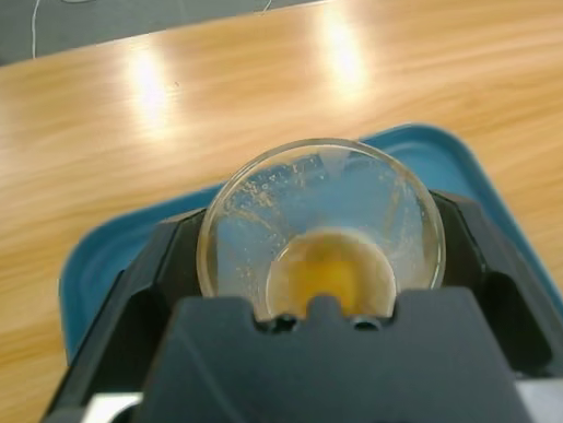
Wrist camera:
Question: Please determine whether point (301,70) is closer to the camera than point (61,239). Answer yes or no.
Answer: No

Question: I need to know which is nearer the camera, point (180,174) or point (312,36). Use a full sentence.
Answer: Out of point (180,174) and point (312,36), closest to the camera is point (180,174).

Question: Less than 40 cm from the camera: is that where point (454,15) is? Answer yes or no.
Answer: Yes

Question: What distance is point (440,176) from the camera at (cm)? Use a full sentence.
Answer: The camera is separated from point (440,176) by 19.3 cm.

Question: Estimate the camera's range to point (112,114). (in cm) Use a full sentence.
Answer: Point (112,114) appears at a camera distance of 22.9 cm.

